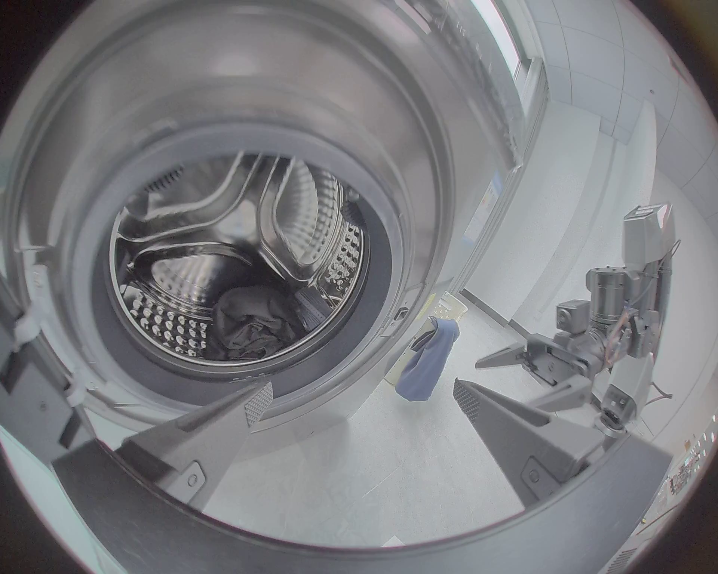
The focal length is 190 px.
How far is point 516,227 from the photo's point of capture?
166.9cm

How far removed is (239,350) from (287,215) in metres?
0.287

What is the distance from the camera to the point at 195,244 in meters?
0.304

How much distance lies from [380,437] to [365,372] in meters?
0.384

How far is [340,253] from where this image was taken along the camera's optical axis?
1.671 feet

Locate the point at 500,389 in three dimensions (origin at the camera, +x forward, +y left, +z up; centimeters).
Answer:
(93.4, -86.9, -63.6)

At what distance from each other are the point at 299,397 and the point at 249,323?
0.473 feet

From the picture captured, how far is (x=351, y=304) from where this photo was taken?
0.295 m

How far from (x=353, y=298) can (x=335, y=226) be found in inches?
10.62

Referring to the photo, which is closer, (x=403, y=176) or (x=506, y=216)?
(x=403, y=176)

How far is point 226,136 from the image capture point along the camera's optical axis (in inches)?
2.58

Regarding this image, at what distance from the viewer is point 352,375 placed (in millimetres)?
318

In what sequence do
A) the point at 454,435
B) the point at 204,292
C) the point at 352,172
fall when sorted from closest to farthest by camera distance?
the point at 352,172 < the point at 204,292 < the point at 454,435

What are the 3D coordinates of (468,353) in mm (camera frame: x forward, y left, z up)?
(1156, -734, -455)

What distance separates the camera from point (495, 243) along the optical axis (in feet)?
6.146

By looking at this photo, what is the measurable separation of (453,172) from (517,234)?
2.248 meters

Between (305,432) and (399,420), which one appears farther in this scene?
(399,420)

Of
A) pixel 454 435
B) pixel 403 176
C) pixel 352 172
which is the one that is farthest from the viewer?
pixel 454 435

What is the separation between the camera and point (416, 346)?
1.930 ft

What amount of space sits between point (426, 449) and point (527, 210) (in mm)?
2297

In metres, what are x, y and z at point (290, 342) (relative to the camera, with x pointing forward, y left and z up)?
(0.326, 0.121, -0.101)

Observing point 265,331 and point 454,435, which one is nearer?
point 265,331

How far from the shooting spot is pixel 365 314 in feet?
0.880
